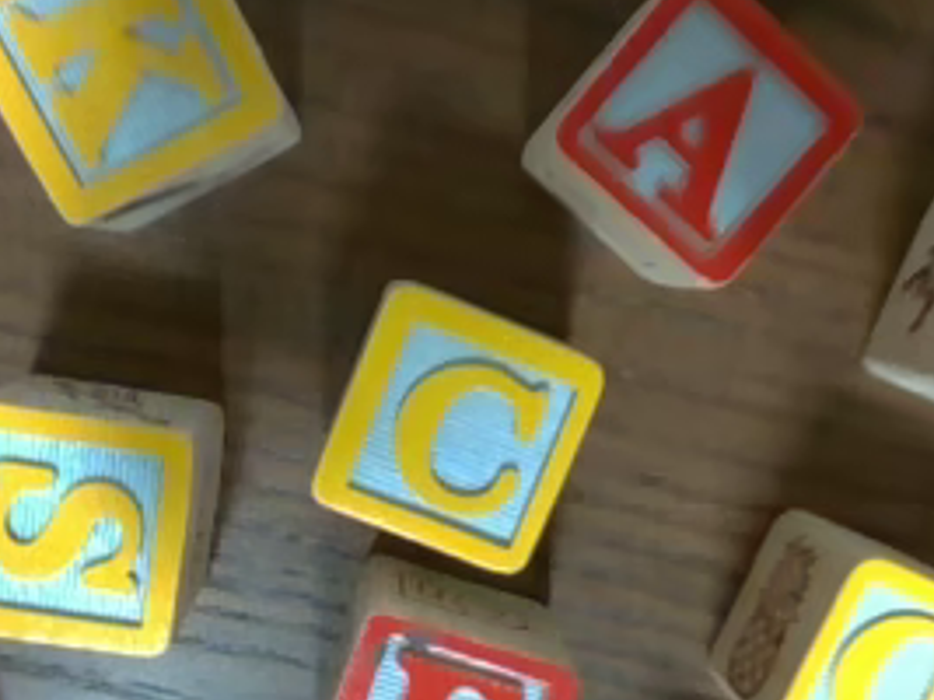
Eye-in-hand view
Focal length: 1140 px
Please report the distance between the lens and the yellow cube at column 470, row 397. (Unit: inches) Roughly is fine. 6 inches
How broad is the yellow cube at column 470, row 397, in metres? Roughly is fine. 0.03 metres
